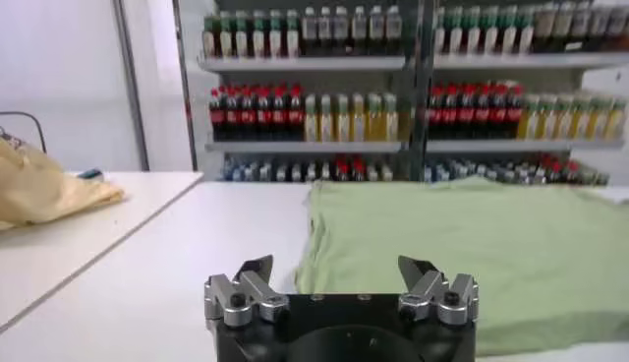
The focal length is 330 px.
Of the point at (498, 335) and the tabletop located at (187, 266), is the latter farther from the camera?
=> yes
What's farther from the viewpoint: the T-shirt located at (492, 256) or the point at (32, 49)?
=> point at (32, 49)
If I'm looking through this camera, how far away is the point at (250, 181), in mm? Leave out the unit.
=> 1517
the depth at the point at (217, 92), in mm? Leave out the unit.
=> 1459
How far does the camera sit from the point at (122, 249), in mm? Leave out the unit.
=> 438
